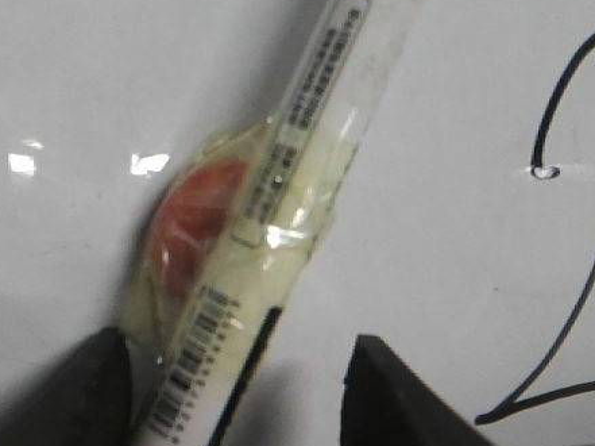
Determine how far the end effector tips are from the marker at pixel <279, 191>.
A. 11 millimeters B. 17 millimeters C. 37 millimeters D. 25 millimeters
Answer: C
